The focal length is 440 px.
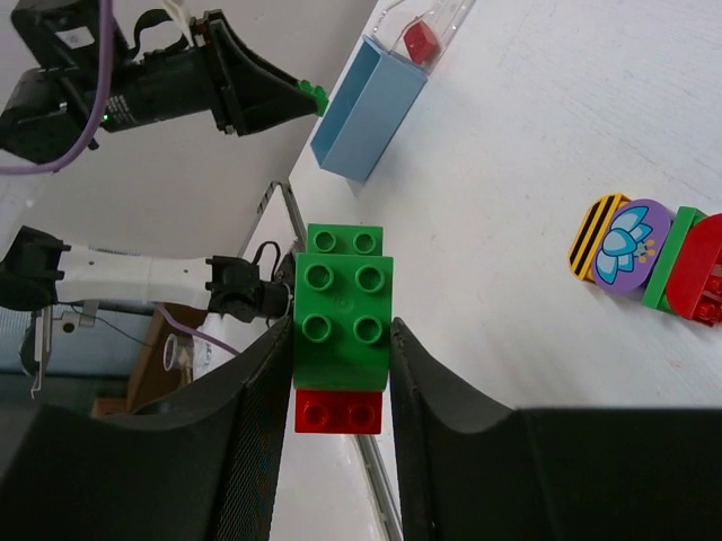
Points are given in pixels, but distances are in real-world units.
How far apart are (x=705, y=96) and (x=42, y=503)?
1.269 feet

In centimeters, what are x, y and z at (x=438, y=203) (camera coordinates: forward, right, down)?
(49.8, 8.7, -8.3)

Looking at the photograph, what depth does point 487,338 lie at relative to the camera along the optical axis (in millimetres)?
401

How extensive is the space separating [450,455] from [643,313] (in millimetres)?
309

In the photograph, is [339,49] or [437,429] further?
[339,49]

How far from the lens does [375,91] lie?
21.68 inches

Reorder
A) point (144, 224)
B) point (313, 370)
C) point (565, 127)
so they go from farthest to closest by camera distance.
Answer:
point (144, 224) > point (565, 127) > point (313, 370)

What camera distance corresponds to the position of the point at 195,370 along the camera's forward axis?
1168 millimetres

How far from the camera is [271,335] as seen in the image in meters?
0.123

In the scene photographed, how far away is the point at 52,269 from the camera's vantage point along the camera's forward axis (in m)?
0.564

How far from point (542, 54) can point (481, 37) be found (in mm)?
104

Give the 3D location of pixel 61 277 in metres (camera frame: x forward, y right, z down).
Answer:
(0.567, -0.389, 0.001)

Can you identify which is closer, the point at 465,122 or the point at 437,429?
the point at 437,429

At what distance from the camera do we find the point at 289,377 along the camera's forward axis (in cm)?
13.1

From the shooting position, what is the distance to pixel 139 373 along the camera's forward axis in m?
4.281

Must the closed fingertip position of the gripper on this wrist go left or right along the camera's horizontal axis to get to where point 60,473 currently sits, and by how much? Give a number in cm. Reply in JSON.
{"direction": "left", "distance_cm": 2.0}

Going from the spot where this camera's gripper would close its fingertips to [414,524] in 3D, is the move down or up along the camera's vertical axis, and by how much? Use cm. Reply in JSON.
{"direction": "down", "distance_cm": 2.9}

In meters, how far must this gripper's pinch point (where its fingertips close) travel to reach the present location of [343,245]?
0.040

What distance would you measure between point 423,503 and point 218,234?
103.4 cm

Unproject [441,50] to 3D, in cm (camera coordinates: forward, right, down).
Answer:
(54.8, 10.0, -28.3)

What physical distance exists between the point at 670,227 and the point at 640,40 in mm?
169

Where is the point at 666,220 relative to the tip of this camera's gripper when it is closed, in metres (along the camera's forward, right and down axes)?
(0.118, 0.193, -0.051)

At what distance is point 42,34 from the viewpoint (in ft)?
1.155

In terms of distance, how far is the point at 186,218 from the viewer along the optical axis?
3.210 feet

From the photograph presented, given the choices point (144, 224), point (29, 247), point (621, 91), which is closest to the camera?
point (621, 91)

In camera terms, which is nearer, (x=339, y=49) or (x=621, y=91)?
(x=621, y=91)

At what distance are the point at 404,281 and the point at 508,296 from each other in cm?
15.2
